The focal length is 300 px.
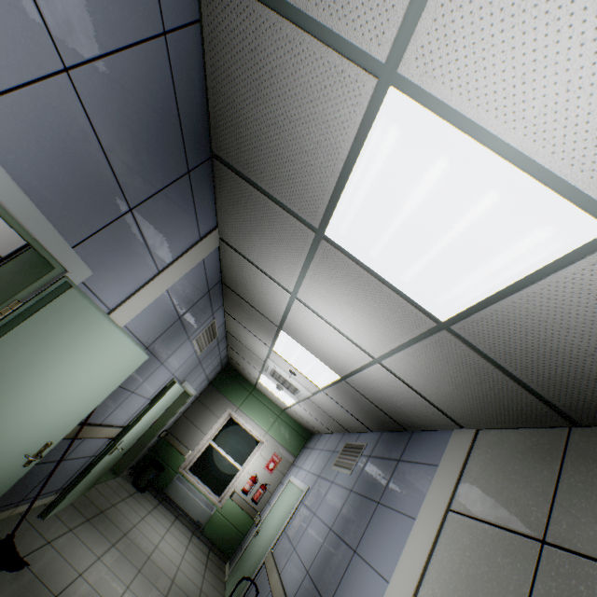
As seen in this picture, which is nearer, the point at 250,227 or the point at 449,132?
the point at 449,132

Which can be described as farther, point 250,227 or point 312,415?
point 312,415

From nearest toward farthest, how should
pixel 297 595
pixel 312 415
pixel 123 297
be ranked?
pixel 123 297
pixel 297 595
pixel 312 415

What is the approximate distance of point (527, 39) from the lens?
860 millimetres

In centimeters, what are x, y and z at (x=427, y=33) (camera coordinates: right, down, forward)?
(42, -87, 98)

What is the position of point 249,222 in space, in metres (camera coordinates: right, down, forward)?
(-0.41, -0.63, 2.48)

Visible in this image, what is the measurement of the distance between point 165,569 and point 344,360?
179 inches

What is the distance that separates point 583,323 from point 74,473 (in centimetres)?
559

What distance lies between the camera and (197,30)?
1.50 metres

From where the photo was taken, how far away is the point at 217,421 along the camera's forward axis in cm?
771

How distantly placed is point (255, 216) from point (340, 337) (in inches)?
54.8

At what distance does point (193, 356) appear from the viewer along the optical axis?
204 inches

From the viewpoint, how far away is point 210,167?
89.2 inches

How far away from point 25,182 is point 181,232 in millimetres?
1221

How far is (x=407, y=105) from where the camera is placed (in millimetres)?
1167

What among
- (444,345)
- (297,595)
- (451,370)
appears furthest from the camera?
(297,595)

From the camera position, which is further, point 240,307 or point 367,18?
point 240,307

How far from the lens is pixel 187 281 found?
3.17 meters

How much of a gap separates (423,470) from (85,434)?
3663mm

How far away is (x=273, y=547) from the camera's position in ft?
15.9

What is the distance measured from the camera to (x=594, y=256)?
1.13 metres

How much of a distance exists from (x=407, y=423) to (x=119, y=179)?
3.53 metres

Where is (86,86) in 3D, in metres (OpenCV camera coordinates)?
(-0.89, -0.89, 1.26)
